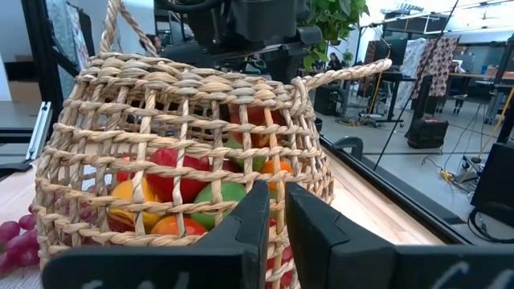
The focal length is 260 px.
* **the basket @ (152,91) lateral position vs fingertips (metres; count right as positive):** -0.09
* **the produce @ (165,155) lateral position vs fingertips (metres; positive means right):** -0.07
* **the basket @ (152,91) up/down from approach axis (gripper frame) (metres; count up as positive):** 0.03
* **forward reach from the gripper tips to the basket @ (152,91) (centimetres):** 10
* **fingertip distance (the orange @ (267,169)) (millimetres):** 97
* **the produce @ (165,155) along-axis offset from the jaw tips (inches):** 3
